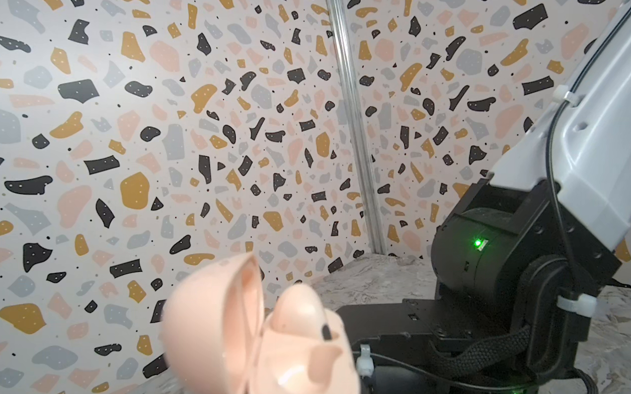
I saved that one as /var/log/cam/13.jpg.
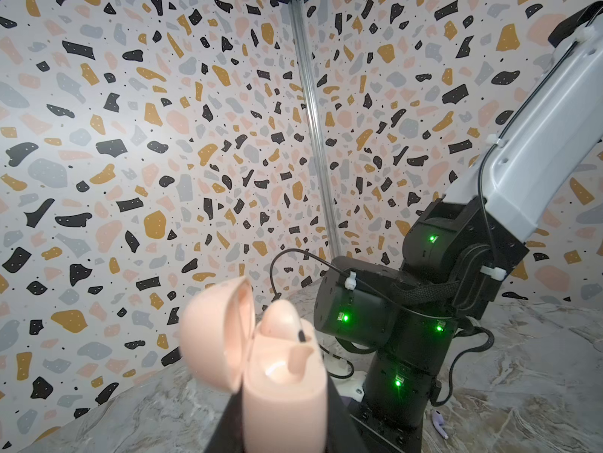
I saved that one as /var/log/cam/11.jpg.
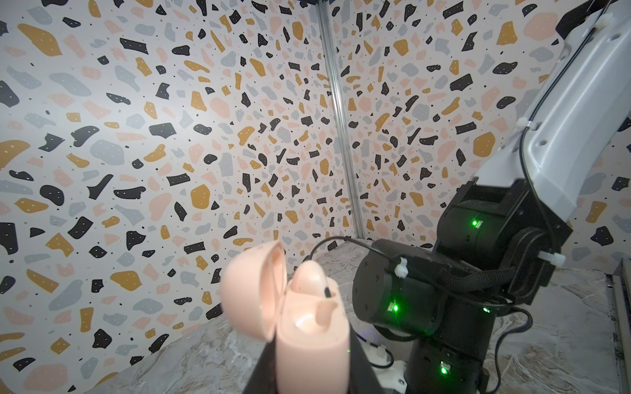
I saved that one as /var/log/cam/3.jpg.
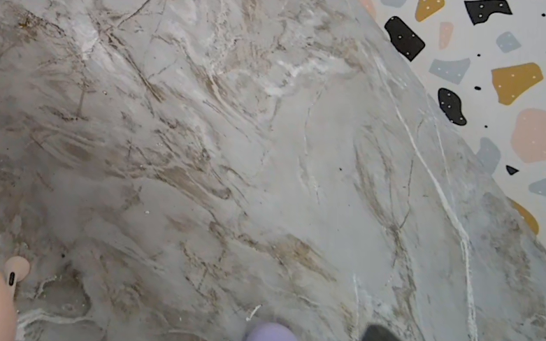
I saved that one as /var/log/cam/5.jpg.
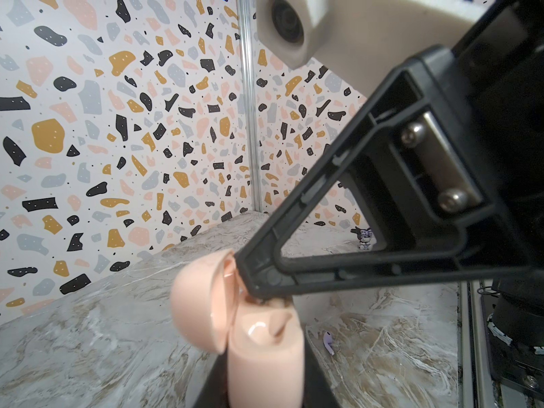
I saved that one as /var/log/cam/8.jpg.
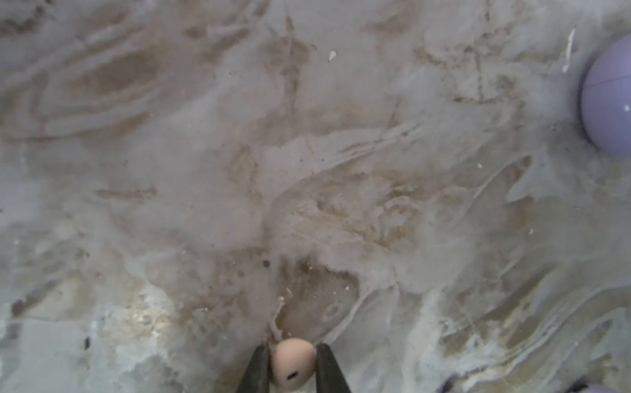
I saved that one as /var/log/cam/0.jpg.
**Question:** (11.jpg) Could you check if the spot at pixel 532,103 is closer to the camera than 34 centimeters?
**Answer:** Yes

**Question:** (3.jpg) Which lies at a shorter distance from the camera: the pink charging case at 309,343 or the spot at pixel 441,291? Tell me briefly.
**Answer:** The pink charging case at 309,343 is nearer the lens.

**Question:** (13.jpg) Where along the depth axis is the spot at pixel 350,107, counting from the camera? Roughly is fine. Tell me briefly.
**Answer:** The camera is 100 centimeters from the spot at pixel 350,107.

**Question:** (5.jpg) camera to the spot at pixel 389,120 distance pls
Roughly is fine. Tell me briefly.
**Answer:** 61 centimeters.

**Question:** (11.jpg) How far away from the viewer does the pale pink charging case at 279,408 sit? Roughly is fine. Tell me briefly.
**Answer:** It's about 6 centimeters away.

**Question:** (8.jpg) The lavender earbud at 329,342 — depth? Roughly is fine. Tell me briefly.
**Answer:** Close to 37 centimeters.

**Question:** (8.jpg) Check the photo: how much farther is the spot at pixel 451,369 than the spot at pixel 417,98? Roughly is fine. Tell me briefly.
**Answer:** The gap is 25 centimeters.

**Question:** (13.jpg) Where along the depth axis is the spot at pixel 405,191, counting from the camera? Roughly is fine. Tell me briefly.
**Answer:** It's roughly 98 centimeters from the lens.

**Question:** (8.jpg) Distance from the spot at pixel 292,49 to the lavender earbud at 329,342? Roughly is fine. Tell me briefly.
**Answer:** Roughly 39 centimeters in a straight line.

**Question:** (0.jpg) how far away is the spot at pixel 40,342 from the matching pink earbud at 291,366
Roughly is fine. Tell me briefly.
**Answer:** Looks like 8 centimeters.

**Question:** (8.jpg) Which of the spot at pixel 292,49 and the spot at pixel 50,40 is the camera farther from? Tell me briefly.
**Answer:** The more distant is the spot at pixel 50,40.

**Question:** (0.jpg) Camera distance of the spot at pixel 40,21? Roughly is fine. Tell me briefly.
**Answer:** Estimated at 8 centimeters.

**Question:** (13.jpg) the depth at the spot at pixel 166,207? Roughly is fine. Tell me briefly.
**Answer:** Estimated at 67 centimeters.

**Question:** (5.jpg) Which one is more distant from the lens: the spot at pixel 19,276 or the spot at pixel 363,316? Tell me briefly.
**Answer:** The spot at pixel 363,316 is the more distant one.

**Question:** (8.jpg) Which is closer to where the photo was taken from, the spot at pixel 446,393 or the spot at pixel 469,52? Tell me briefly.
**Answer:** The spot at pixel 469,52.

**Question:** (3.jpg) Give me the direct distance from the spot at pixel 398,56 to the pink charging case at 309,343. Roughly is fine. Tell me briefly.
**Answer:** ~92 centimeters

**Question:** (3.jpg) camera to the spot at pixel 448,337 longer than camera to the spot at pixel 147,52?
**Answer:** No

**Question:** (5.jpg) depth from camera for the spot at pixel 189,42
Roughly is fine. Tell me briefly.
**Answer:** The camera is 47 centimeters from the spot at pixel 189,42.

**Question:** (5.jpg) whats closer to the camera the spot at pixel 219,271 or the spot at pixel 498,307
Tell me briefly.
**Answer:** Closer: the spot at pixel 219,271

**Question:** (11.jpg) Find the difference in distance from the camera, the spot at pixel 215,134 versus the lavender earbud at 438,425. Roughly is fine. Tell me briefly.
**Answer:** It's 37 centimeters deeper.

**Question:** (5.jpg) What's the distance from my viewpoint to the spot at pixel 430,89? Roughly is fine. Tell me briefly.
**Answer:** Close to 71 centimeters.

